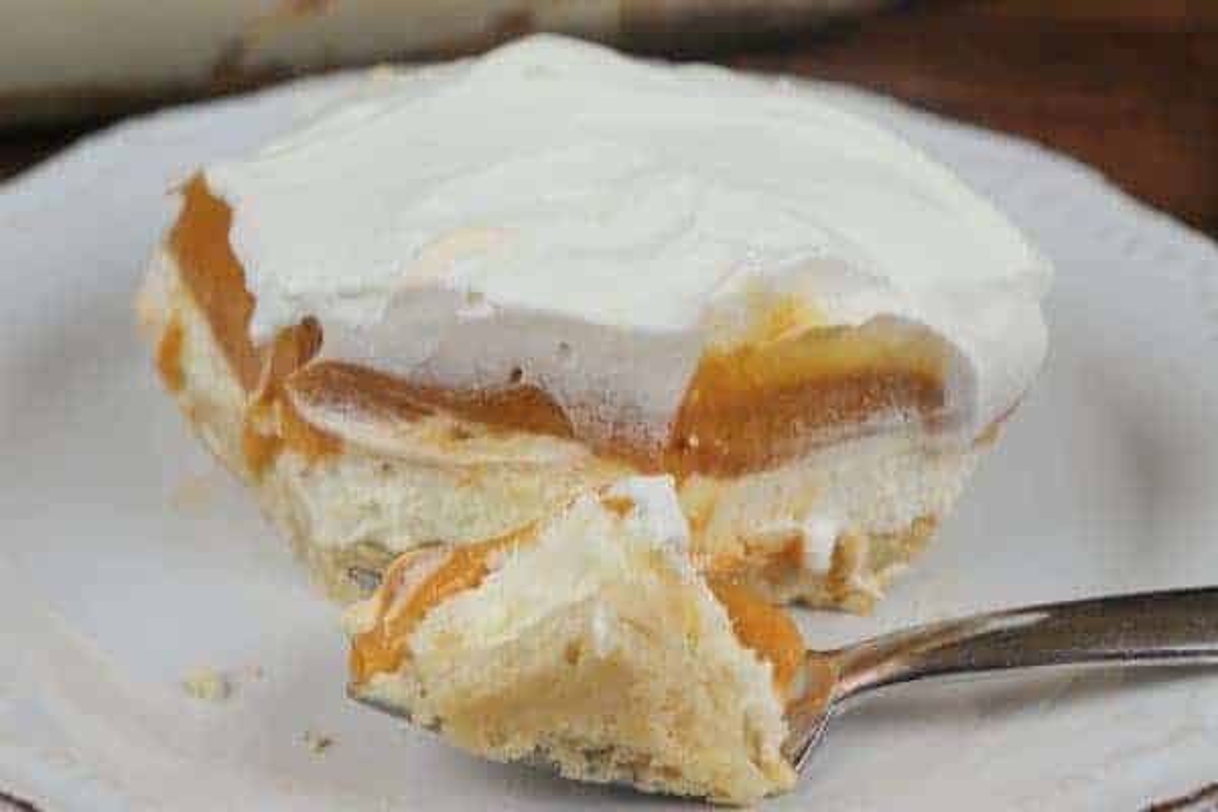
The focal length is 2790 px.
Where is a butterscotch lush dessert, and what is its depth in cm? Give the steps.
Position in the image: (597, 317)
Edges: (141, 299), (1042, 342)
Size in pixels = sqrt((1042 - 141)**2 + (342 - 299)**2) = 902 px
Physical size ~ 9.0 cm
Distance from the camera = focal length * physical size / size in pixels = 2790 * 9.0 / 902 = 27.8 cm
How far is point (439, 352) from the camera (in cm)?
27.0
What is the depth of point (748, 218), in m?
0.275
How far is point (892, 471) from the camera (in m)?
0.285
